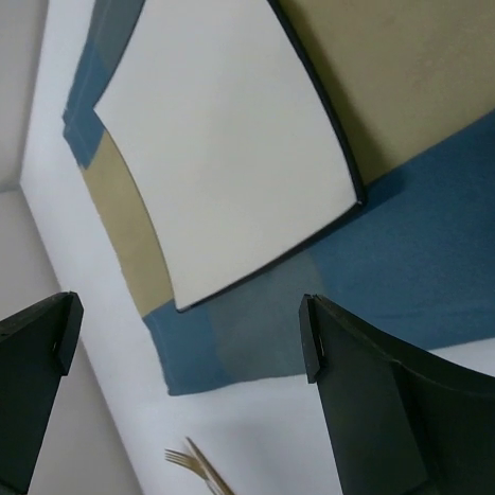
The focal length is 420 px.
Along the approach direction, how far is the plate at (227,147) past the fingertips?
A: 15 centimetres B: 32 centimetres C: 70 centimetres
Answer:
A
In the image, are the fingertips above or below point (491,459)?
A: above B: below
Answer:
A
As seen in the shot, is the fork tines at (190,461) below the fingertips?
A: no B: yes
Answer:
B
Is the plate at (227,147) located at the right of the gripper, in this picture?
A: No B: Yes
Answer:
B
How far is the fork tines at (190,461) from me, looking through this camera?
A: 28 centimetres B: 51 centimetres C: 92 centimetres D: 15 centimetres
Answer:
B
